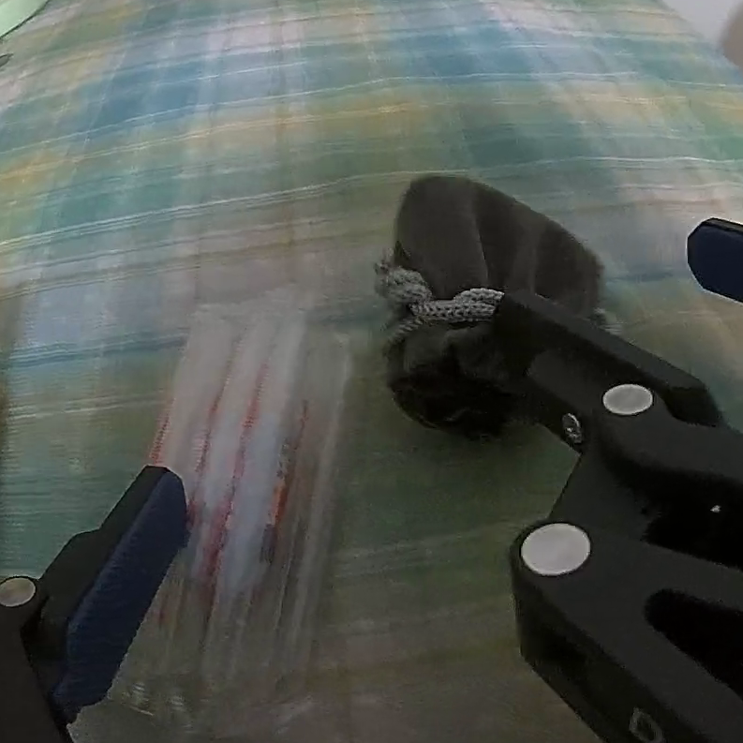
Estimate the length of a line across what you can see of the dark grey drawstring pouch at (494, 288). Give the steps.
Real size ≈ 5.8 cm
Endpoints: (446, 430), (523, 203)
Size in the image = √((523 − 446)² + (430 − 203)²) = 240 px
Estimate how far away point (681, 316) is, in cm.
16.4
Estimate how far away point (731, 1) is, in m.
0.559
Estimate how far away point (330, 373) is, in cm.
15.3
